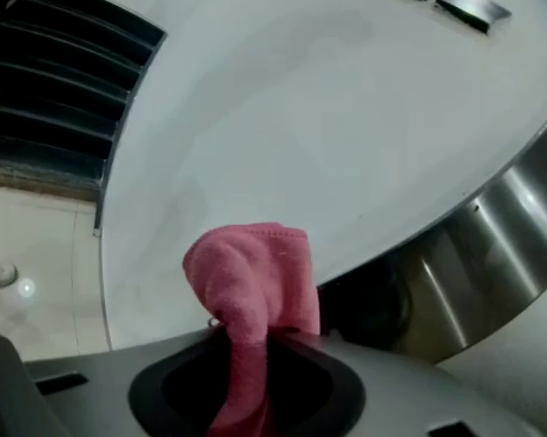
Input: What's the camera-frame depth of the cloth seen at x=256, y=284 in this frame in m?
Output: 0.098m
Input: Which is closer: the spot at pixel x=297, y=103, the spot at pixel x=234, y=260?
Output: The spot at pixel x=234, y=260
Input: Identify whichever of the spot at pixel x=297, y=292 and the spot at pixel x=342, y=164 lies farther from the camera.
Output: The spot at pixel x=342, y=164
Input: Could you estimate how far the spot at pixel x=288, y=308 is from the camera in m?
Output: 0.101m
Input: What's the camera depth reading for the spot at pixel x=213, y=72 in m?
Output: 0.281m
